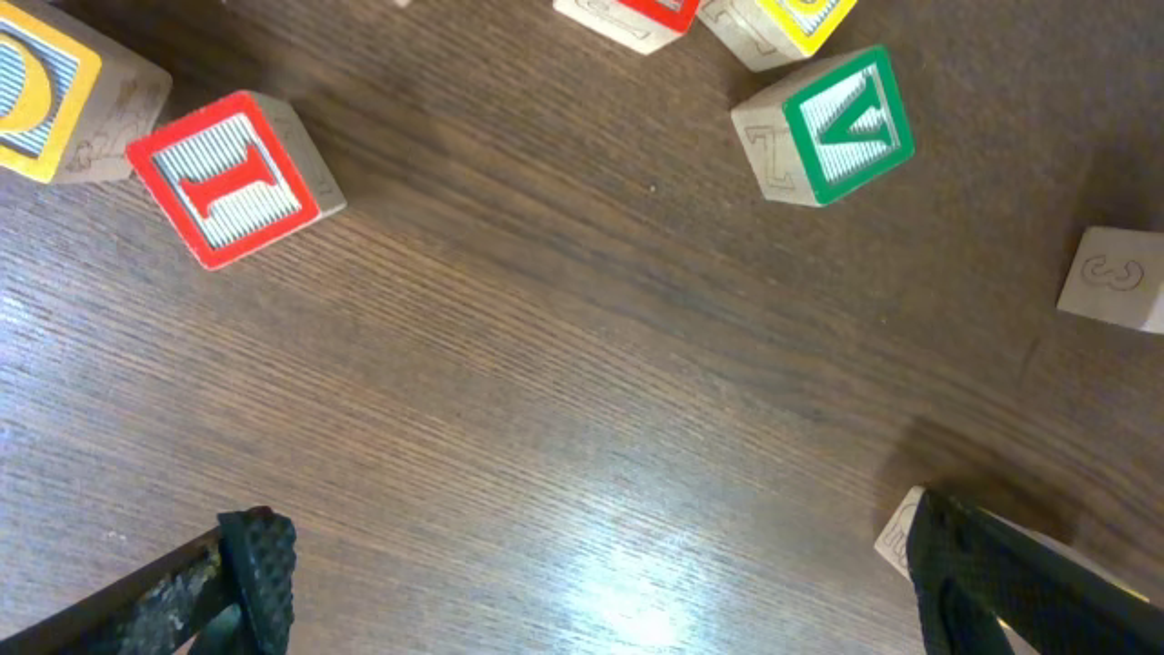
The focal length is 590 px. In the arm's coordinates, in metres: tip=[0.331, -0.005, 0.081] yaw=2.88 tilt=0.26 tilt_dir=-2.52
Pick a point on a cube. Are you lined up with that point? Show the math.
Cube: pixel (822, 126)
Spot straight below the gripper: (529, 362)
Offset right in the image: about 0.072 m
Offset up in the image: about 0.070 m
Image right, in the arm's axes = (cos(yaw), sin(yaw)) = (cos(2.88), sin(2.88)) = (-0.966, 0.259)
Image up, in the arm's axes = (-sin(yaw), cos(yaw)) = (-0.259, -0.966)
Move = offset right * image right + offset up * image up = 0.072 * (-0.966, 0.259) + 0.070 * (-0.259, -0.966) = (-0.088, -0.049) m
Goal = tip + move = (0.331, -0.005) + (-0.088, -0.049) = (0.243, -0.054) m
Length of the move = sqrt((-0.088)^2 + (-0.049)^2) = 0.101 m
Lined up (within 0.02 m)? 0.101 >= 0.02, so no
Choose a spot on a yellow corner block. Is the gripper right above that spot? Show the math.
Yellow corner block: pixel (50, 70)
Spot straight below the gripper: (529, 362)
Offset right in the image: about -0.098 m
Offset up in the image: about 0.076 m
Image right, in the arm's axes = (cos(yaw), sin(yaw)) = (cos(2.88), sin(2.88)) = (-0.966, 0.259)
Image up, in the arm's axes = (-sin(yaw), cos(yaw)) = (-0.259, -0.966)
Move = offset right * image right + offset up * image up = -0.098 * (-0.966, 0.259) + 0.076 * (-0.259, -0.966) = (0.075, -0.099) m
Goal = tip + move = (0.331, -0.005) + (0.075, -0.099) = (0.406, -0.104) m
Length of the move = sqrt(0.075^2 + (-0.099)^2) = 0.124 m
Lined up (within 0.02 m)? 0.124 >= 0.02, so no
